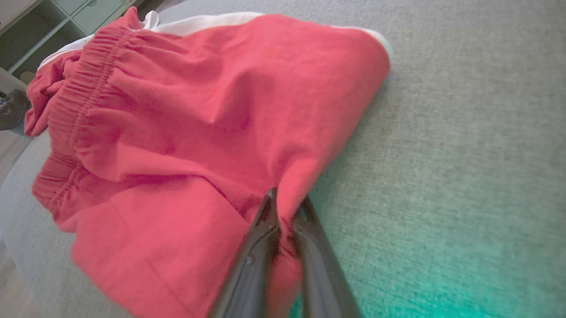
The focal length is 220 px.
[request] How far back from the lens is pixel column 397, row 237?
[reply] 79 mm, roughly.
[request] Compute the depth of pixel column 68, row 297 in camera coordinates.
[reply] That's 148 mm.
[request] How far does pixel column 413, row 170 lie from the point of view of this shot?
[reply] Roughly 86 mm from the viewpoint.
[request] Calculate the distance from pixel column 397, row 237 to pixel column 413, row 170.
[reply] Somewhere around 28 mm.
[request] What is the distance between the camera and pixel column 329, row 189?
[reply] 96 mm, roughly.
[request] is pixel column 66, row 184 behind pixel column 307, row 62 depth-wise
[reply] yes
